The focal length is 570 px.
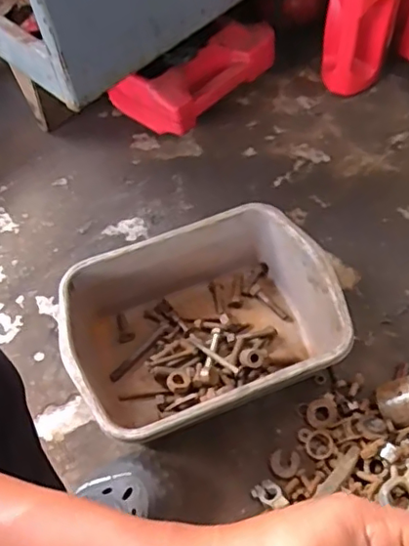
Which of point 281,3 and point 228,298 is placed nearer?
point 228,298

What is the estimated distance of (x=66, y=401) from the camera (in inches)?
30.44

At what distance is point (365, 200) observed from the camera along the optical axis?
3.006ft

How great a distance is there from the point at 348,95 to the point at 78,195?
0.505 metres

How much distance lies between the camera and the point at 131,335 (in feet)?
2.658

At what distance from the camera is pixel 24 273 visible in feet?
2.942

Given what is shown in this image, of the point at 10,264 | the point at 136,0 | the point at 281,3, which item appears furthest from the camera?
the point at 281,3

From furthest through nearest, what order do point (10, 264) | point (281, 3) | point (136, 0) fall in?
point (281, 3) > point (10, 264) > point (136, 0)

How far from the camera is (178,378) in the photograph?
737mm

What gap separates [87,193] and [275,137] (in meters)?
0.339

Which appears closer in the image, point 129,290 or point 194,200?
point 129,290

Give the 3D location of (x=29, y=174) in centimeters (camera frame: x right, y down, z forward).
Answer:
(-30.1, -16.8, 100.4)

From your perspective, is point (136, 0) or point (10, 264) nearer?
point (136, 0)

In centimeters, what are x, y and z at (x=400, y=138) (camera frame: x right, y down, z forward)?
(33.5, -22.7, 97.7)

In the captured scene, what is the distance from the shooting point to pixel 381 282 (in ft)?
2.760

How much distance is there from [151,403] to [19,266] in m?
0.324

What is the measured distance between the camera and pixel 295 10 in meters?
1.061

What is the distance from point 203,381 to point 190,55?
0.528 metres

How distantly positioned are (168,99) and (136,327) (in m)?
0.394

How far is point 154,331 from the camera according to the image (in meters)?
0.813

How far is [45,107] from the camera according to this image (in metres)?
1.001

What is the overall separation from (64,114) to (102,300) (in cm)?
40.8

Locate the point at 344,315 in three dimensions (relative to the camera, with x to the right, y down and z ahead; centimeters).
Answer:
(17.1, 5.4, 69.0)
